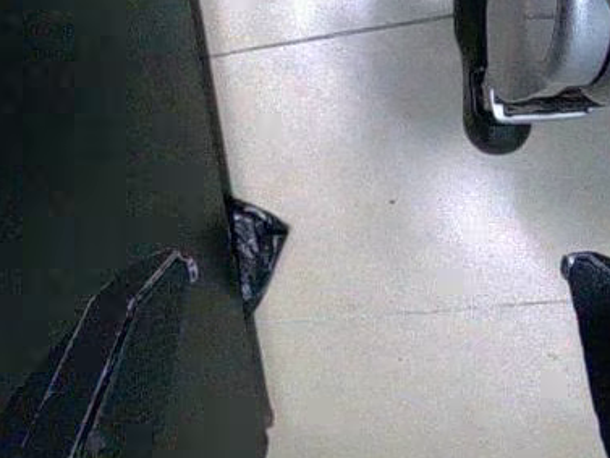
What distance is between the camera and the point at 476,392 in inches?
28.47

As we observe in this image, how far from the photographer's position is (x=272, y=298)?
2.373 ft

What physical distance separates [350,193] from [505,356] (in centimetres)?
24.3

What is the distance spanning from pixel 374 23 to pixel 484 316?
1.039ft

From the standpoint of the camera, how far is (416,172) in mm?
627

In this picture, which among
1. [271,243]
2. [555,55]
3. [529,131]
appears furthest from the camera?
[271,243]

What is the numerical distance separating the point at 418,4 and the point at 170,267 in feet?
1.694

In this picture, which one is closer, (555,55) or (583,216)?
(555,55)

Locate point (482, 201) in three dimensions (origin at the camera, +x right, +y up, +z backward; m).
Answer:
(0.171, 0.027, -0.625)

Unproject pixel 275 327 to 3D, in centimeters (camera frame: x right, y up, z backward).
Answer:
(-3.1, -10.8, -73.9)

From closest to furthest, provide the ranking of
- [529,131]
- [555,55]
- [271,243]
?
[555,55] < [529,131] < [271,243]

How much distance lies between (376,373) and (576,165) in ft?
1.026

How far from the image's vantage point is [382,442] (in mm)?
783

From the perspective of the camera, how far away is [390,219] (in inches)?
25.72

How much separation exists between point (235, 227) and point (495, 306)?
0.911 ft

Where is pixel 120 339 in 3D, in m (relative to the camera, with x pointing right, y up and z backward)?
(-0.022, -0.013, -0.083)

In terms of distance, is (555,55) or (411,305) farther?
(411,305)

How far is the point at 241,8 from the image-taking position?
595 millimetres

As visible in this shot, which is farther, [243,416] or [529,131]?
[243,416]

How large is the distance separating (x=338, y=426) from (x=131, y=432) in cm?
73.2

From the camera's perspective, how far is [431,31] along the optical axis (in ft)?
1.869

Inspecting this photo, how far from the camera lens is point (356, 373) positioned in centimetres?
74.5

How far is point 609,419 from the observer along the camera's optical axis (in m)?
0.098
